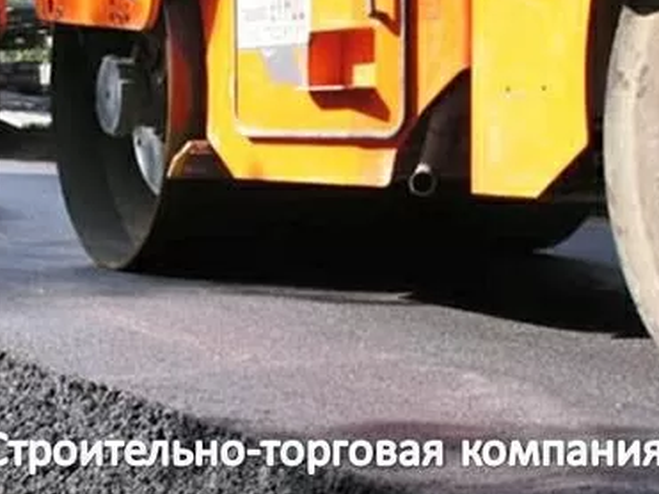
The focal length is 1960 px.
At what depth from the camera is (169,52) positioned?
5.95 metres

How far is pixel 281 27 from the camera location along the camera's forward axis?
5.22 metres

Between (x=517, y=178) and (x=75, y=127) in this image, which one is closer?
(x=517, y=178)

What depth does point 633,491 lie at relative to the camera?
3.09m

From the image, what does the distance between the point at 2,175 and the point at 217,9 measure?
6483 mm

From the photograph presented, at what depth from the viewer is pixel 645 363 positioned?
4335 mm

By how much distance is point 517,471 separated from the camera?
3.30 meters

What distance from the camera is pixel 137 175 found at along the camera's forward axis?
6606 millimetres

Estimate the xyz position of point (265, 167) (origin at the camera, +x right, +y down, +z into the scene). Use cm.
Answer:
(-18, -22, 545)

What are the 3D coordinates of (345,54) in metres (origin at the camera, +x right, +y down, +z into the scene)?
(0.04, -0.49, 4.99)

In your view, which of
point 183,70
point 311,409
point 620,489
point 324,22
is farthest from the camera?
point 183,70

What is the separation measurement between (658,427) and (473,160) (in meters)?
0.99

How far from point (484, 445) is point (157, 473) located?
0.75 metres

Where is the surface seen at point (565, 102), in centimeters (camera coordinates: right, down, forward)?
(49, -30, 404)

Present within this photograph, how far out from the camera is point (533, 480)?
127 inches

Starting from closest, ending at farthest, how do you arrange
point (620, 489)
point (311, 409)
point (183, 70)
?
1. point (620, 489)
2. point (311, 409)
3. point (183, 70)

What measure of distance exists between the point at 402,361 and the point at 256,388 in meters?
0.44

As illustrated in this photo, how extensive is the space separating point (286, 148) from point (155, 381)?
119 cm

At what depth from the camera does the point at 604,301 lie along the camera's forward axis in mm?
5501

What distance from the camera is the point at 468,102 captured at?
183 inches

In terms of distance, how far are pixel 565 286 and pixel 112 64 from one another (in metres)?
1.71

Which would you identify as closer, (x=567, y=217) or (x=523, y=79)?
(x=523, y=79)
